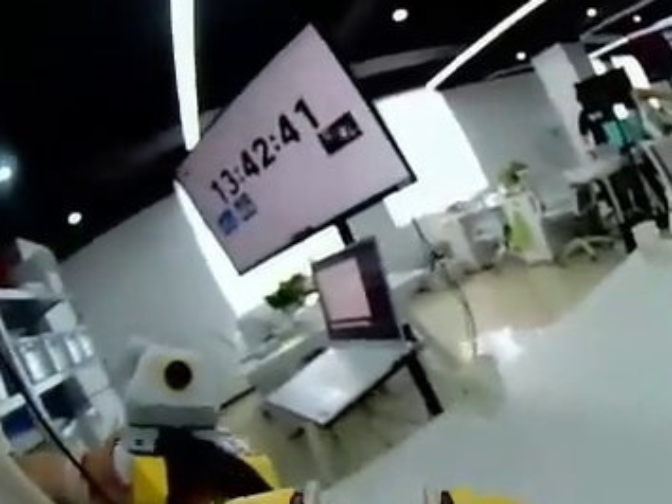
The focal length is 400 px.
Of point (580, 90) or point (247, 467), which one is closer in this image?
point (247, 467)

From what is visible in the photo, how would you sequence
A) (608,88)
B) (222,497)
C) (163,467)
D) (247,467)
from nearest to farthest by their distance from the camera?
(163,467) < (247,467) < (222,497) < (608,88)

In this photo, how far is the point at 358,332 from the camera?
3.162ft

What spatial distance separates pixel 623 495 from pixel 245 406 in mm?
4233

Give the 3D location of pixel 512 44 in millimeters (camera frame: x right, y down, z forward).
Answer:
(2439, -3123, 4892)

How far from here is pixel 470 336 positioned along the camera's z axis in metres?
3.018

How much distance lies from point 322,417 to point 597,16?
6.408 m

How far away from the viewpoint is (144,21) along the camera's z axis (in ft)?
7.029

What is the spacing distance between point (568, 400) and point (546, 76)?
247.00 inches

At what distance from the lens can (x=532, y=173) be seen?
3533 mm

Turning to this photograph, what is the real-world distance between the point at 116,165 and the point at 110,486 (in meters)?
4.056

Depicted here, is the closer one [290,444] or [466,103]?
[290,444]

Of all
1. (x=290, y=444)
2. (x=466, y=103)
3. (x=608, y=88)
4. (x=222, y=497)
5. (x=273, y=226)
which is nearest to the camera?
(x=222, y=497)

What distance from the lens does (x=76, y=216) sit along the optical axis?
3.883m

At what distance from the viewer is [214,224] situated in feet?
3.431

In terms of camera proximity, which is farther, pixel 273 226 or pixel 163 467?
pixel 273 226

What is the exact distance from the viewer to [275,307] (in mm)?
2860

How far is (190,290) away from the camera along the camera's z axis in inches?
170.13

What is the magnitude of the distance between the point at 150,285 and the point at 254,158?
3961 millimetres

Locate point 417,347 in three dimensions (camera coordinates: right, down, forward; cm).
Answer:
(17.1, 20.0, 81.5)

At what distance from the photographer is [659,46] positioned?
1702mm

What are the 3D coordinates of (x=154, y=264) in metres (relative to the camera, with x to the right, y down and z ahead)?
(-2.095, 0.088, 4.297)

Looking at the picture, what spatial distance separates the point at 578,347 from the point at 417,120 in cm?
510.7
